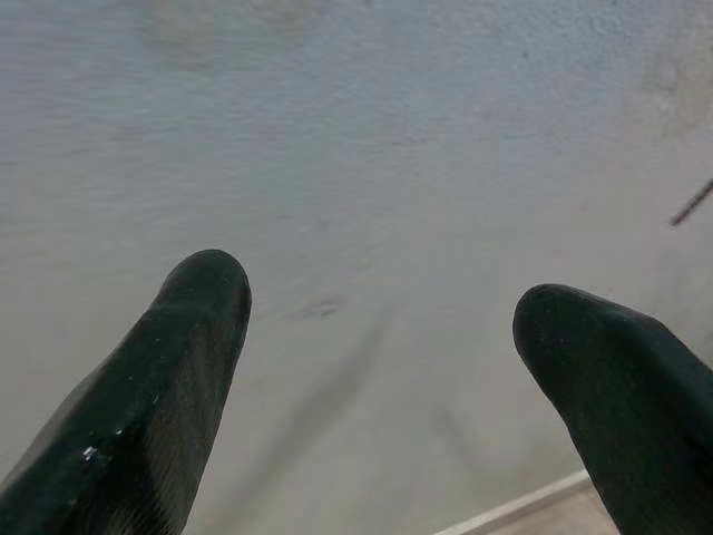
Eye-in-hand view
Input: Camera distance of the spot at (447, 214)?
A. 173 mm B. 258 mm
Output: B. 258 mm
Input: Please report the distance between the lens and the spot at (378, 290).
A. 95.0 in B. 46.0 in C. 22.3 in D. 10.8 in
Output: D. 10.8 in
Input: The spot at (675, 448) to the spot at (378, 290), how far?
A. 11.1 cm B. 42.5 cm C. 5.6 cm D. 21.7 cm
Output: D. 21.7 cm
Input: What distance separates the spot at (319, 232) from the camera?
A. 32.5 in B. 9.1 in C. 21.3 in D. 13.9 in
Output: B. 9.1 in
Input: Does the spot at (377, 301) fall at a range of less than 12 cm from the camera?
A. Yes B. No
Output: B. No
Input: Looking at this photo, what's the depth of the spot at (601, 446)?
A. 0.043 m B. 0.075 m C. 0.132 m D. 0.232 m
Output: B. 0.075 m
